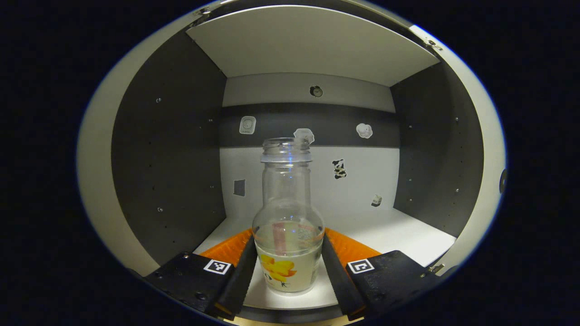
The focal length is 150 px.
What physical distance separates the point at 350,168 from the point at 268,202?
27.2 cm

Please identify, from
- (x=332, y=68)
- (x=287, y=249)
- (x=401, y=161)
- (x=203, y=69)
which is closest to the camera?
(x=287, y=249)

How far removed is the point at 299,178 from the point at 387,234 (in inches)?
10.83

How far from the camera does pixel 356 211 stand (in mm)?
338

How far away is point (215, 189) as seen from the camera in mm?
289

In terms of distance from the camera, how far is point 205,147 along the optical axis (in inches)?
9.86

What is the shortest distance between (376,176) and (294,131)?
246mm

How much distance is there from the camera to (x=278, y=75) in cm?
30.4

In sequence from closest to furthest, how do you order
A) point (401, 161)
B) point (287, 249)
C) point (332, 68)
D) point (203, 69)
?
1. point (287, 249)
2. point (203, 69)
3. point (332, 68)
4. point (401, 161)

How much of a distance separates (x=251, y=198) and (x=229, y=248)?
9.09 inches

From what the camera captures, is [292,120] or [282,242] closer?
[282,242]

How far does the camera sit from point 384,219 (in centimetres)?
28.4

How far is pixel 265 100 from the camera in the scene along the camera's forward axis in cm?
30.8

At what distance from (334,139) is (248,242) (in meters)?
0.290

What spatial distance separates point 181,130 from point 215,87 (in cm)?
16.2

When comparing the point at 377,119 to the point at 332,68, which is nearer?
the point at 332,68

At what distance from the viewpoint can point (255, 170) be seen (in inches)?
12.56

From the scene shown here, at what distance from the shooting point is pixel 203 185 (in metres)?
0.241

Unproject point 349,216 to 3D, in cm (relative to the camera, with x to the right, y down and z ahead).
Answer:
(15.5, 15.1, 33.1)

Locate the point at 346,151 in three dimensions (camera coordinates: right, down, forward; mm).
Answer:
(135, -38, 322)

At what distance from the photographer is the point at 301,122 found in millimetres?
314

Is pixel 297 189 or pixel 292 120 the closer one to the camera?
pixel 297 189

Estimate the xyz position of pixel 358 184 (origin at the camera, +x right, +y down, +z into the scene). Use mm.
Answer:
(171, 54, 330)
